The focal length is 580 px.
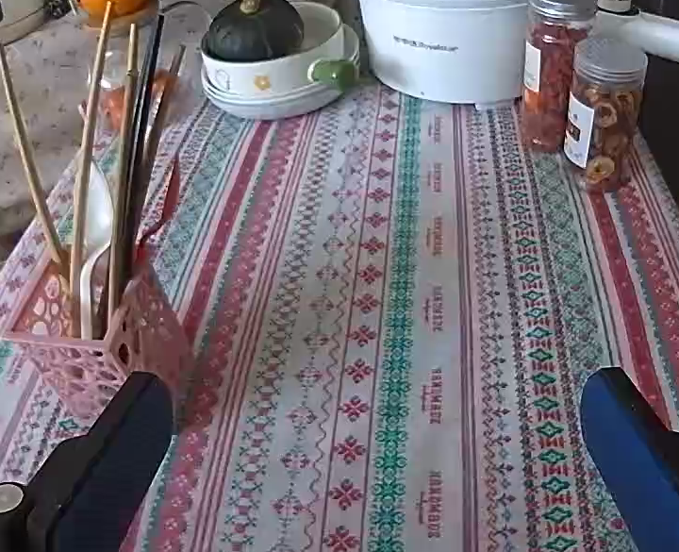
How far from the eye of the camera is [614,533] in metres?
0.263

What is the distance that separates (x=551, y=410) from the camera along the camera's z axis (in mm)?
328

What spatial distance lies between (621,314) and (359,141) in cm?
29.2

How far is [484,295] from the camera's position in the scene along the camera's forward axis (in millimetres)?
399

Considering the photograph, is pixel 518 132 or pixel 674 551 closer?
pixel 674 551

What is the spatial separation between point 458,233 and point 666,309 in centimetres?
17.0

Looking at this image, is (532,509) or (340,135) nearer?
(532,509)

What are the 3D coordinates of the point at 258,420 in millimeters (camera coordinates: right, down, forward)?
(-51, 91, 355)

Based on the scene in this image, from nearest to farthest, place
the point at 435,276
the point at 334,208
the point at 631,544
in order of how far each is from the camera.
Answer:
1. the point at 631,544
2. the point at 435,276
3. the point at 334,208

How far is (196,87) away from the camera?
633mm

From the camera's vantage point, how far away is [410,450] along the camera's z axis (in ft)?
1.072

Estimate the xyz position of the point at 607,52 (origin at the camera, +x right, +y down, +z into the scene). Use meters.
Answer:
(0.204, -0.168, 0.385)

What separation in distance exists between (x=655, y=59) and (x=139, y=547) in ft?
2.360

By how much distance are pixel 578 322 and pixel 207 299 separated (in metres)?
0.268

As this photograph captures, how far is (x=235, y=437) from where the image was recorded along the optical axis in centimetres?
34.7

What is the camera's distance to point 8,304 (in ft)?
1.469

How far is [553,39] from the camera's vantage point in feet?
1.372

